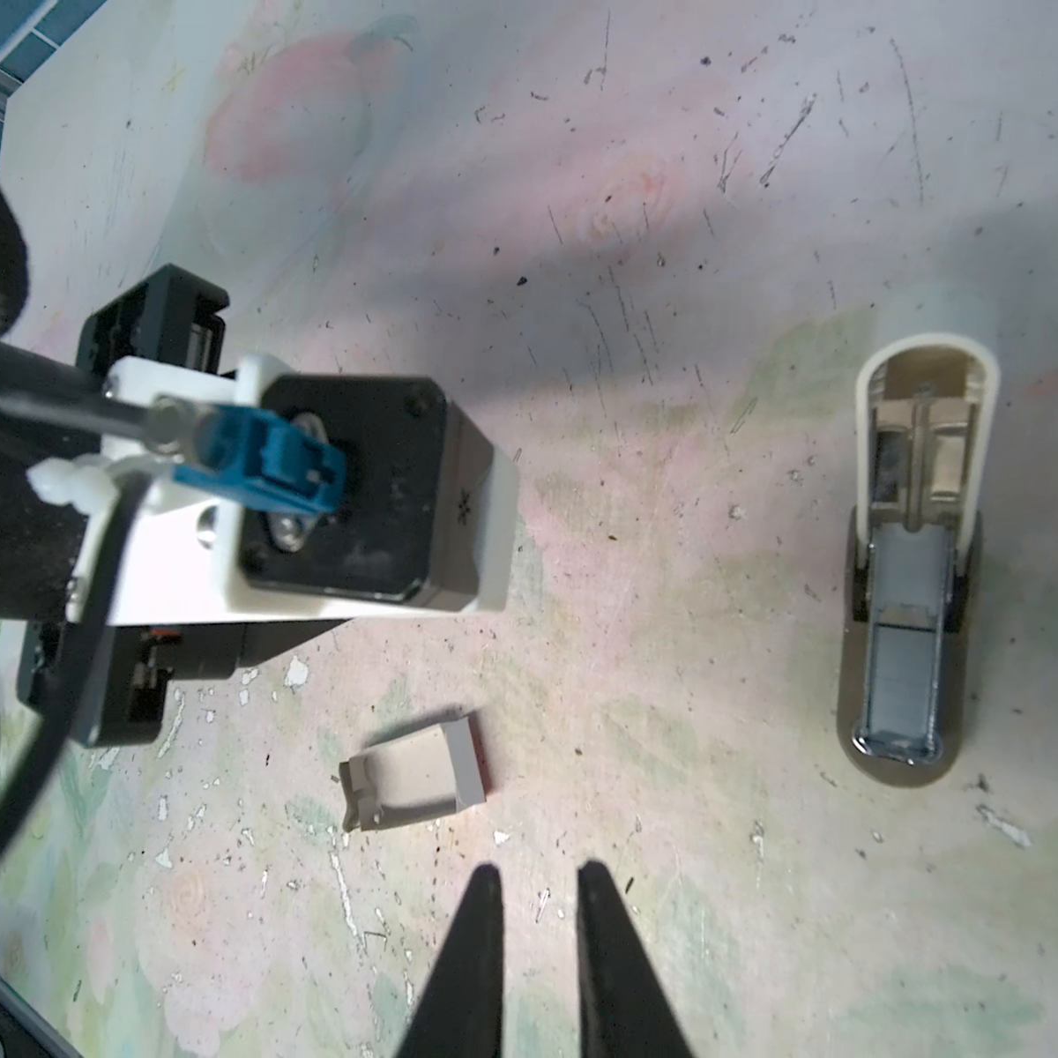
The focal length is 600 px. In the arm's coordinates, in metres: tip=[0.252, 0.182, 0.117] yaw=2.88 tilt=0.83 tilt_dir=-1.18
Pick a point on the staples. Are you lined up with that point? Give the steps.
Staples: pixel (900, 664)
Going straight down, the gripper lands at: (715, 779)
Error right in the image ≈ 0.052 m
Error up in the image ≈ 0.033 m
Image right, in the arm's axes = (cos(yaw), sin(yaw)) = (cos(2.88), sin(2.88)) = (-0.966, 0.259)
Image up, in the arm's axes = (-sin(yaw), cos(yaw)) = (-0.259, -0.966)
Move = error right * image right + error up * image up = 0.052 * (-0.966, 0.259) + 0.033 * (-0.259, -0.966) = (-0.059, -0.018) m
New position = tip + move = (0.252, 0.182) + (-0.059, -0.018) = (0.193, 0.164) m
Length of the move = sqrt((-0.059)^2 + (-0.018)^2) = 0.062 m
Lined up (within 0.02 m)? 0.062 >= 0.02, so no
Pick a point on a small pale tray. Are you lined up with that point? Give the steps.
Small pale tray: pixel (413, 772)
Going straight down, the gripper lands at: (715, 779)
Error right in the image ≈ -0.121 m
Error up in the image ≈ -0.010 m
Image right, in the arm's axes = (cos(yaw), sin(yaw)) = (cos(2.88), sin(2.88)) = (-0.966, 0.259)
Image up, in the arm's axes = (-sin(yaw), cos(yaw)) = (-0.259, -0.966)
Move = error right * image right + error up * image up = -0.121 * (-0.966, 0.259) + (-0.010) * (-0.259, -0.966) = (0.119, -0.022) m
New position = tip + move = (0.252, 0.182) + (0.119, -0.022) = (0.371, 0.160) m
Length of the move = sqrt(0.119^2 + (-0.022)^2) = 0.121 m
Lined up (within 0.02 m)? 0.121 >= 0.02, so no
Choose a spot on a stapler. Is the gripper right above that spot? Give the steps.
Stapler: pixel (906, 540)
Going straight down, the gripper lands at: (715, 779)
Error right in the image ≈ 0.055 m
Error up in the image ≈ 0.060 m
Image right, in the arm's axes = (cos(yaw), sin(yaw)) = (cos(2.88), sin(2.88)) = (-0.966, 0.259)
Image up, in the arm's axes = (-sin(yaw), cos(yaw)) = (-0.259, -0.966)
Move = error right * image right + error up * image up = 0.055 * (-0.966, 0.259) + 0.060 * (-0.259, -0.966) = (-0.069, -0.044) m
New position = tip + move = (0.252, 0.182) + (-0.069, -0.044) = (0.183, 0.138) m
Length of the move = sqrt((-0.069)^2 + (-0.044)^2) = 0.082 m
Lined up (within 0.02 m)? 0.082 >= 0.02, so no
